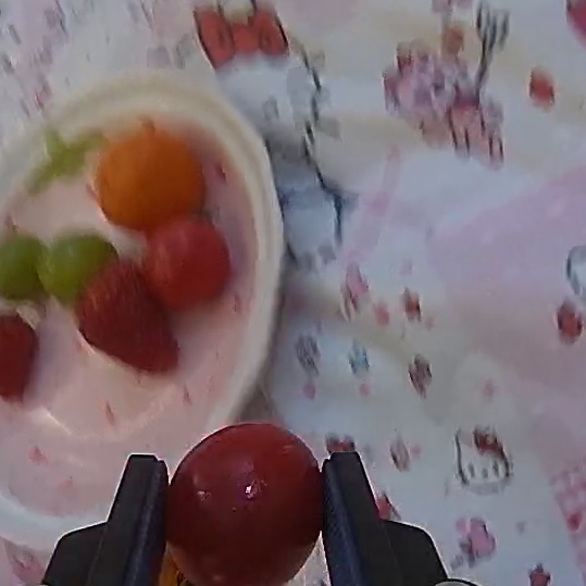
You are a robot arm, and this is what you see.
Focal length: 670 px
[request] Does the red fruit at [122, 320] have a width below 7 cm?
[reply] yes
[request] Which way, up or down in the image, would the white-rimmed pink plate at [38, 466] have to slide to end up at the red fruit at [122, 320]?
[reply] up
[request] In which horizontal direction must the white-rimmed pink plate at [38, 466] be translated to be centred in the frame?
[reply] right
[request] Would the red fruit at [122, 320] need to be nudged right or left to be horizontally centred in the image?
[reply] right
